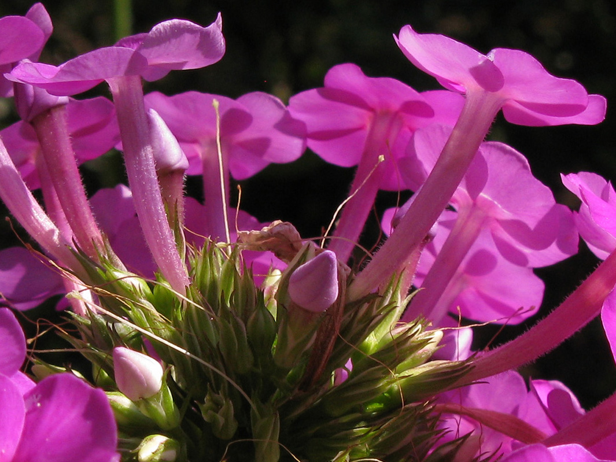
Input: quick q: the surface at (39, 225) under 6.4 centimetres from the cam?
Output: no
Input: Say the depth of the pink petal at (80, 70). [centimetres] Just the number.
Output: 9.8
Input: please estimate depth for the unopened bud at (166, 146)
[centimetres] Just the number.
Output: 11.7
